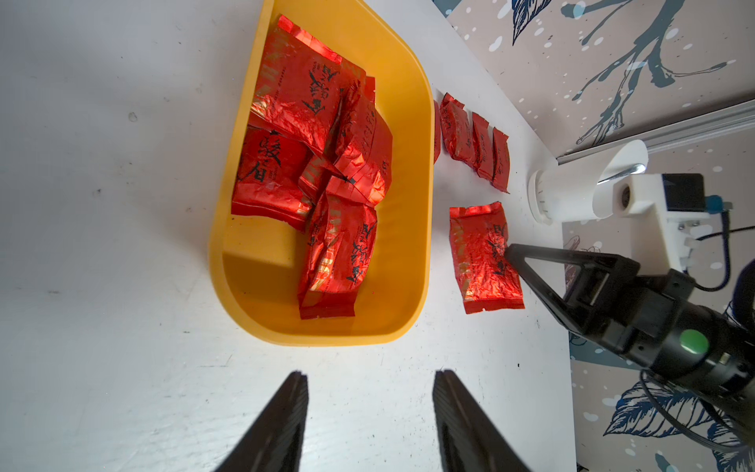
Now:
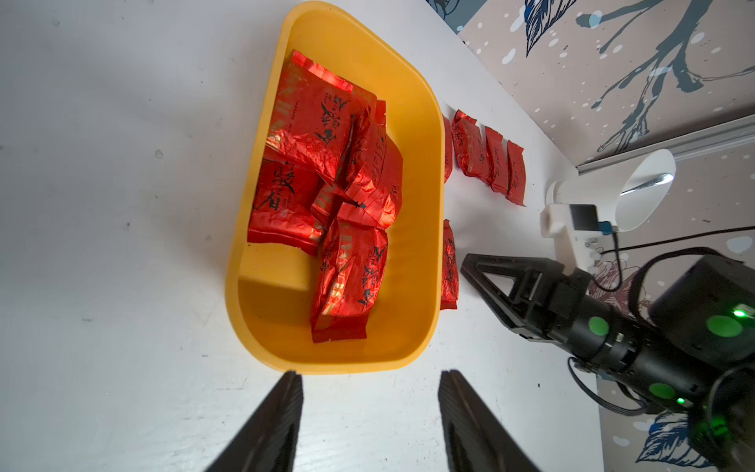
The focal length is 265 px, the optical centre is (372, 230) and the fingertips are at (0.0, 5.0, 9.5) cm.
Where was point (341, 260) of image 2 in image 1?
[329, 235]
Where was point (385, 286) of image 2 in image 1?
[374, 265]
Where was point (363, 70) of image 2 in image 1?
[352, 44]
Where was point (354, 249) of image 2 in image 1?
[343, 224]
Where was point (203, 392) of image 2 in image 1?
[185, 369]
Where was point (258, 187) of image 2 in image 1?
[242, 157]
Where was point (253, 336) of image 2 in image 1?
[242, 309]
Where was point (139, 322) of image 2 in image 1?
[113, 297]
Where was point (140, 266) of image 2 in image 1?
[113, 238]
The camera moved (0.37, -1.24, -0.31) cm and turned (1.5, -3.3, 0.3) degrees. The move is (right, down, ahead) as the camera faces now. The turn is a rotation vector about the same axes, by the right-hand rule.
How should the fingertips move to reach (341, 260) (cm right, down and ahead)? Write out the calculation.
In image 1: (329, 235)
Lens distortion: small, but non-square pixels can throw off triangulation
Depth ≈ 20.2 cm
Right of the camera ≈ -2.4 cm
Down from the camera ≈ 2.1 cm
Offset = (right, down, depth) - fingertips = (-2.4, 2.1, 20.2) - (0.0, 5.0, 9.5) = (-2.4, -2.9, 10.7) cm
If I closed now, would that point be between the fingertips? no
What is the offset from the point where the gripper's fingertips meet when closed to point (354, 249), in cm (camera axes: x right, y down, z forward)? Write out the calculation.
In image 1: (343, 224)
Lens distortion: small, but non-square pixels can throw off triangulation
Depth ≈ 21.0 cm
Right of the camera = (x - centre x) × depth / focal length = (354 - 372) × 21.0 / 265 = -1.4 cm
Down from the camera = (y - centre y) × depth / focal length = (249 - 230) × 21.0 / 265 = 1.5 cm
Offset = (right, down, depth) - fingertips = (-1.4, 1.5, 21.0) - (0.0, 5.0, 9.5) = (-1.4, -3.5, 11.5) cm
If I closed now, would that point be between the fingertips? no
